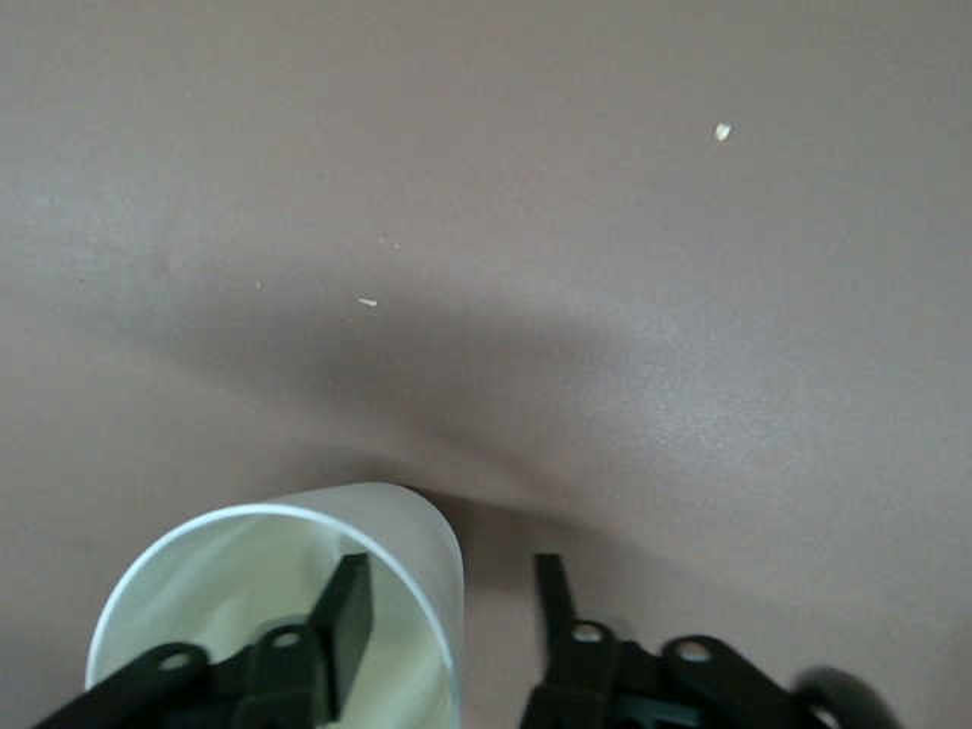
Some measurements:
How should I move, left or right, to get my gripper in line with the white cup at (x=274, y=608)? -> left
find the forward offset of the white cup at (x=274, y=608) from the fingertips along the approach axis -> 1.1 cm
